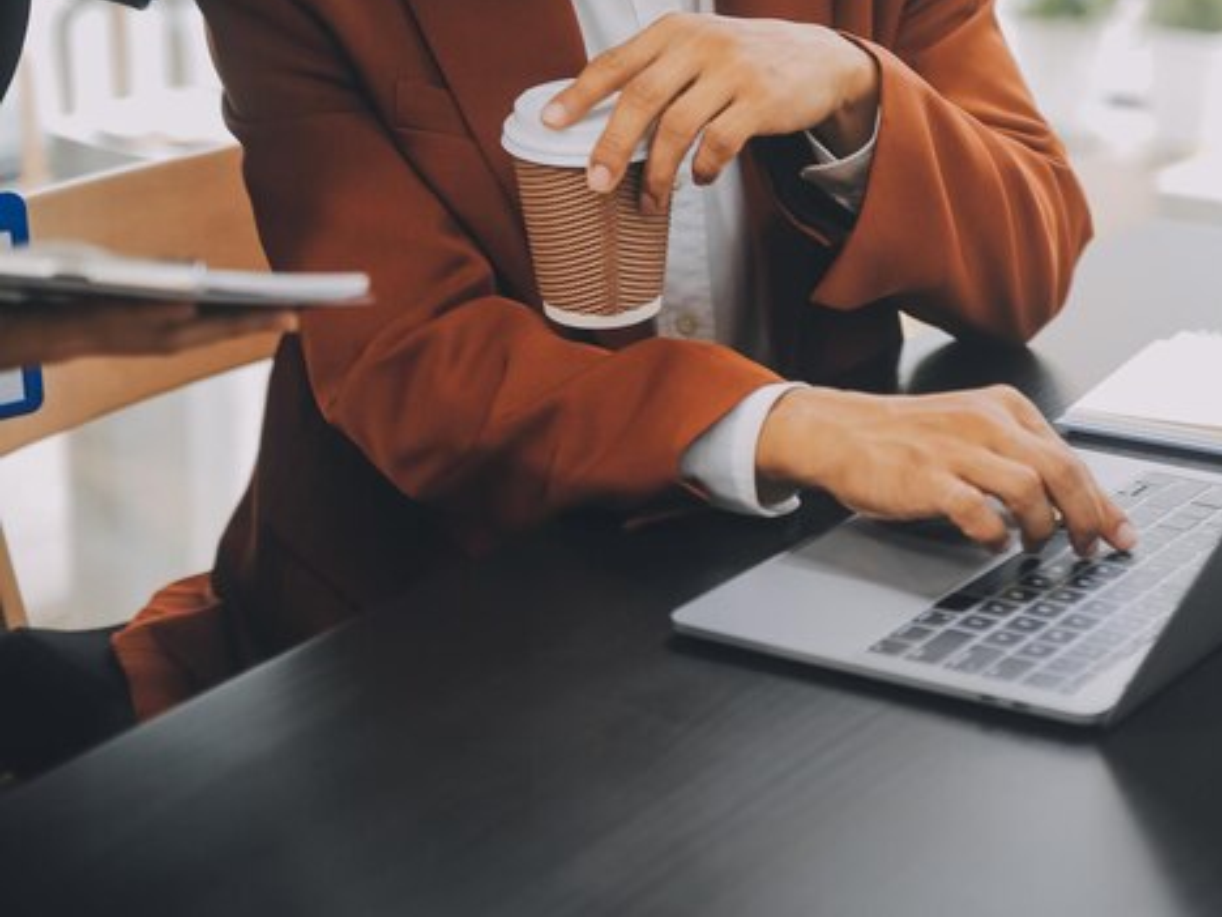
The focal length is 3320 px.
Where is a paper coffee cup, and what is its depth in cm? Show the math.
Location: (583, 223)
Opposite edges: (531, 90), (625, 325)
Size in the image = √((625 - 531)² + (325 - 90)²) = 253 px
Real size ≈ 11.2 cm
Distance from the camera = focal length × real size / size in the image = 3320 × 11.2 / 253 = 147.0 cm
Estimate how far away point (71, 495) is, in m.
3.16
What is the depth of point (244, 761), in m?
1.24
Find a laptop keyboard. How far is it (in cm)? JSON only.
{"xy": [1074, 594], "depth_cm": 136.1}
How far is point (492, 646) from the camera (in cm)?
132.9
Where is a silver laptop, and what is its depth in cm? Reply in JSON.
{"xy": [1184, 531], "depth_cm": 143.2}
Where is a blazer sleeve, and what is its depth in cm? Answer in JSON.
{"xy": [434, 296], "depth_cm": 155.7}
